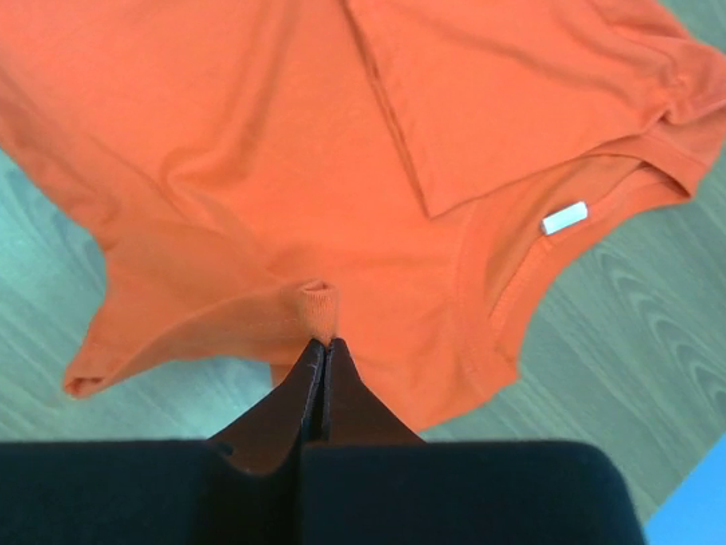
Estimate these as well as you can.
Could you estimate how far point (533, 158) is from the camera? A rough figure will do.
Approximately 33 centimetres

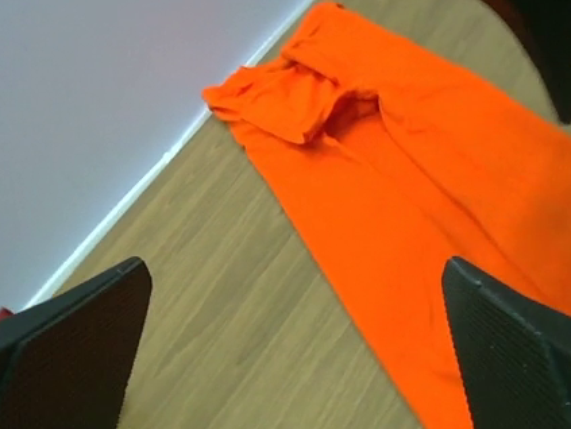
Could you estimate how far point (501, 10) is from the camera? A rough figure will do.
Approximately 29 centimetres

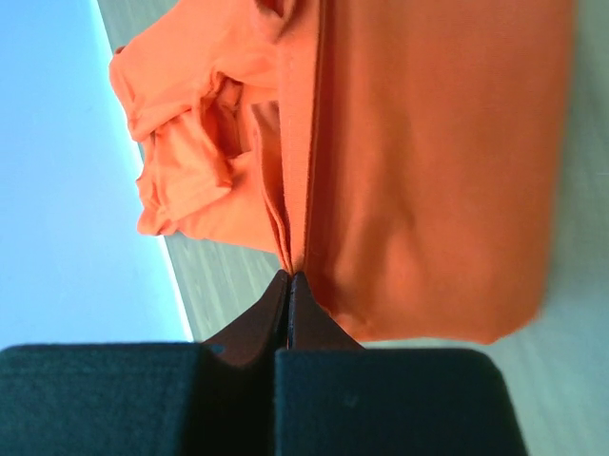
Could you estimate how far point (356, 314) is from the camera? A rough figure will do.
Approximately 17 centimetres

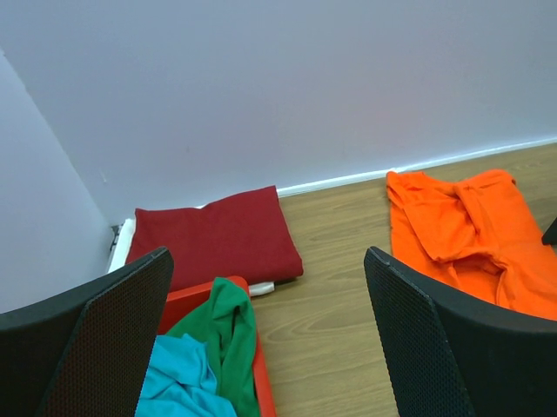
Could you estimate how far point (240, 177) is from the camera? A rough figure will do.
Approximately 70 centimetres

